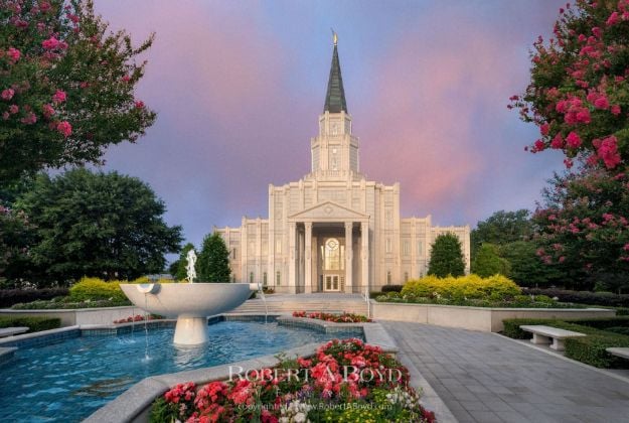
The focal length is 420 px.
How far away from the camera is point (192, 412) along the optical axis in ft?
16.2

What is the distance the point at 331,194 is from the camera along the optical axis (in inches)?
1913

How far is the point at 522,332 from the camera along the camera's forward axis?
46.0ft

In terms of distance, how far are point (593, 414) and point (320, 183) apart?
43305mm

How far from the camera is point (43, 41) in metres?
7.34

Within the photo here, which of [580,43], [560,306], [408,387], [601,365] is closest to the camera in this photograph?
[408,387]

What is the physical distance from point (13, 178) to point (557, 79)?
1044 centimetres

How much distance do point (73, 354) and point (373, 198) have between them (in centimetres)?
4039

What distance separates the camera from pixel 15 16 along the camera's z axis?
7461 millimetres

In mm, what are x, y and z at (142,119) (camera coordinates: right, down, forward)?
(-4113, -2201, 9922)

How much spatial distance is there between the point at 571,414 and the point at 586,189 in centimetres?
1368

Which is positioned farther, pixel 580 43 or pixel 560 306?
pixel 560 306

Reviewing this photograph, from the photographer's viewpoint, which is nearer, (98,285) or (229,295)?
(229,295)

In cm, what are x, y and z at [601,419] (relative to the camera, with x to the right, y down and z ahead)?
(411, 297, 594)

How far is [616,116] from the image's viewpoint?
17.2 ft

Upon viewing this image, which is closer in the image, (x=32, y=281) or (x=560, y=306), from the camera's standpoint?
(x=560, y=306)

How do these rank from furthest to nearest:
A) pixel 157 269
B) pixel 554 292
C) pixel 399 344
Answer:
pixel 157 269, pixel 554 292, pixel 399 344

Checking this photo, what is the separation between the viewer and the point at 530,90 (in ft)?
25.9

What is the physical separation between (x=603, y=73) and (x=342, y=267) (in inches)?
1696

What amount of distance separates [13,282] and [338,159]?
3553cm

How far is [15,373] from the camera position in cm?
826

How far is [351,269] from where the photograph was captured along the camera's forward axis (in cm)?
4450

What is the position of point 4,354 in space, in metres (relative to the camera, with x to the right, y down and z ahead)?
(-6.77, 3.11, 9.06)
